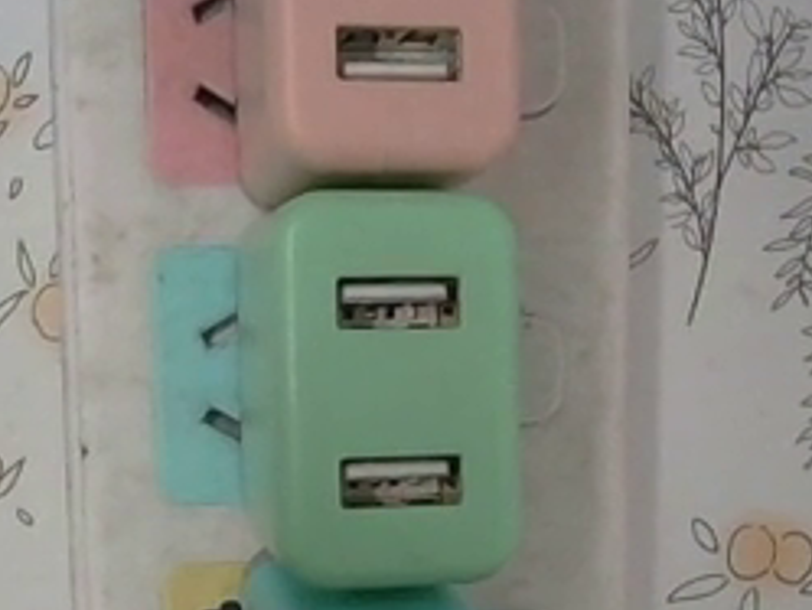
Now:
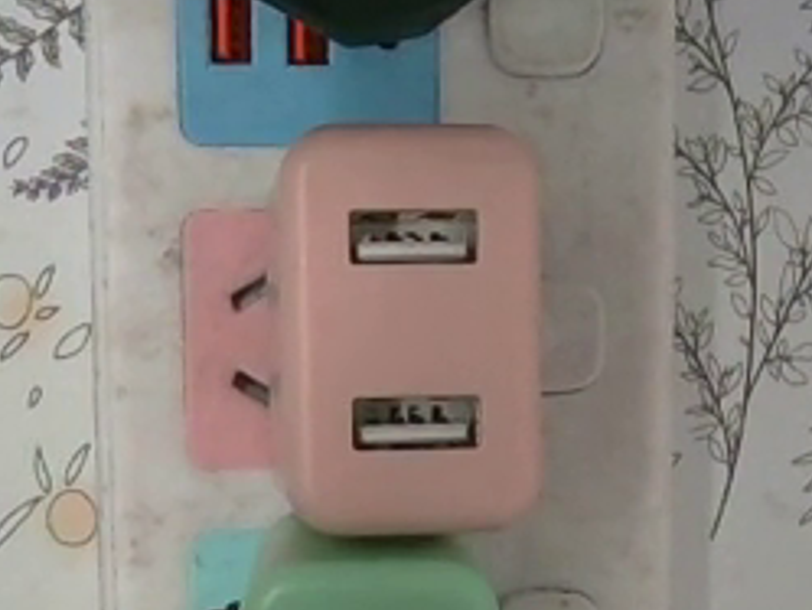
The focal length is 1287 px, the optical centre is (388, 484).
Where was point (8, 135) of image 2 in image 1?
out of view
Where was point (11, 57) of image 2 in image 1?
out of view
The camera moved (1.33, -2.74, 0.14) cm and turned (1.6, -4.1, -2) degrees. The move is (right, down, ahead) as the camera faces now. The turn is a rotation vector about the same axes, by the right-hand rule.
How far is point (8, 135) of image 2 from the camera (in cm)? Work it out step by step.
Match in image 1: out of view, so can't triangulate
Depth by eye ~ 19.2 cm
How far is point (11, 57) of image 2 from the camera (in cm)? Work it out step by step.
Match in image 1: out of view, so can't triangulate
Depth by eye ~ 19.1 cm
